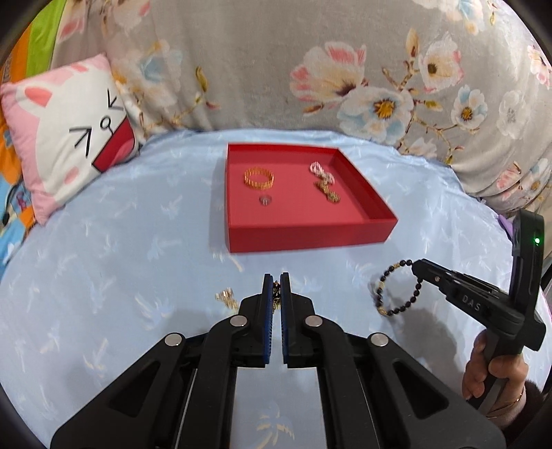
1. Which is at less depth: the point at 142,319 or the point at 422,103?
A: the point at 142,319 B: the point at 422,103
A
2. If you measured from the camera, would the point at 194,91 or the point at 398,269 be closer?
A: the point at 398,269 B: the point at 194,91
A
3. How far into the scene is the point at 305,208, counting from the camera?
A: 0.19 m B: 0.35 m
B
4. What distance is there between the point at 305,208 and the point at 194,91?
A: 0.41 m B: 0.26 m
A
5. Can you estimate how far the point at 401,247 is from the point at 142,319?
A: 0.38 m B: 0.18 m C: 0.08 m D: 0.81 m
A
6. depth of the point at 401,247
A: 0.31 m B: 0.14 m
A
